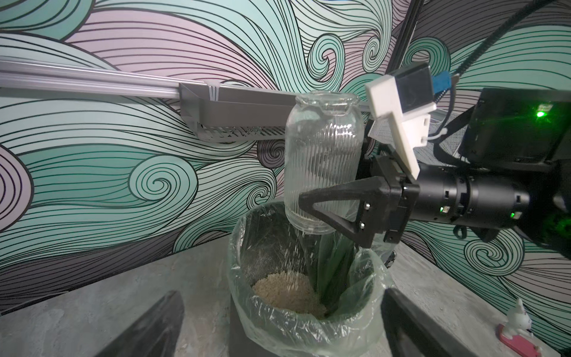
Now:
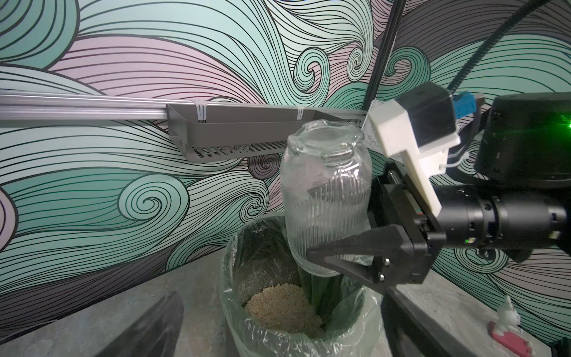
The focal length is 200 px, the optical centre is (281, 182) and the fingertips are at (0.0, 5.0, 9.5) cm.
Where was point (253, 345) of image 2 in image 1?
[259, 322]
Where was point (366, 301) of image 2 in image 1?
[375, 288]
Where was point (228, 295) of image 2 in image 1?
[235, 272]
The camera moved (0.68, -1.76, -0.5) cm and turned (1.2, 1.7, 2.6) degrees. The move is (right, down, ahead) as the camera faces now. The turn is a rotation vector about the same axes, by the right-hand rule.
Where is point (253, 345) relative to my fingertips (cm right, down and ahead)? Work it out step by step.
Same point in image 1: (259, 322)
Lens distortion: small, but non-square pixels can throw off triangulation
Estimated depth ≈ 20.5 cm
Right of the camera ≈ -2.9 cm
Down from the camera ≈ 15.6 cm
Offset = (right, down, depth) - fingertips = (-2.9, 15.6, 20.5) - (0.0, 5.0, 9.5) = (-2.9, 10.6, 11.0) cm
Between the fingers? no
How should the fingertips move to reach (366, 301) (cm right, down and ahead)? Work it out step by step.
Same point in image 1: (375, 288)
Lens distortion: small
Corrected for the turn = (375, 288) rotated by (-1.2, -1.7, -2.6) degrees = (374, 288)
Parallax in y = 288 - 301 = -13 px
Pixels from centre = 288 - 182 = 106 px
Depth = (focal length · move down - pixels from centre · move ahead) / parallax = (200 · (-1.76) - 106 · (-0.5)) / (-13) = (-352 - (-53)) / (-13) = -299 / (-13) = 23.0 cm
Right of the camera ≈ 9.7 cm
Down from the camera ≈ 12.8 cm
Offset = (right, down, depth) - fingertips = (9.7, 12.8, 23.0) - (0.0, 5.0, 9.5) = (9.7, 7.8, 13.5) cm
Between the fingers? no
